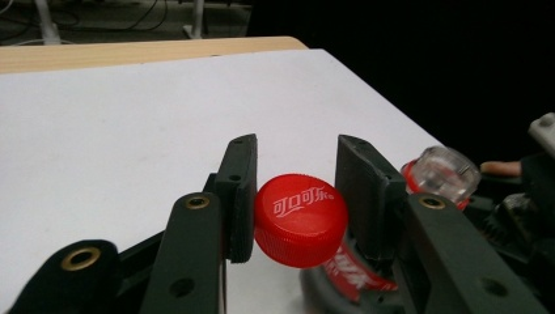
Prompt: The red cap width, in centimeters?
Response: 2.9 centimetres.

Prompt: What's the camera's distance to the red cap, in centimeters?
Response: 9.2 centimetres.

